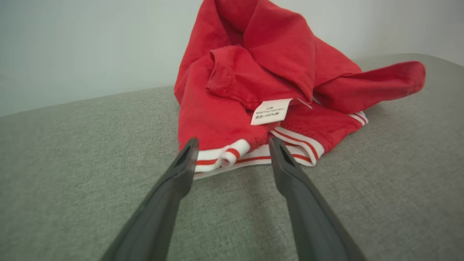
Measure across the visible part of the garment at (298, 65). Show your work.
Actual size ~ 11.9 cm
Opposite edges: (295, 12), (305, 165)
Size in the image = sqrt((305 - 295)**2 + (165 - 12)**2) = 153 px
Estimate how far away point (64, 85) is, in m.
0.338
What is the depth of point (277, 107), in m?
0.122
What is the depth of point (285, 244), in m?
0.095
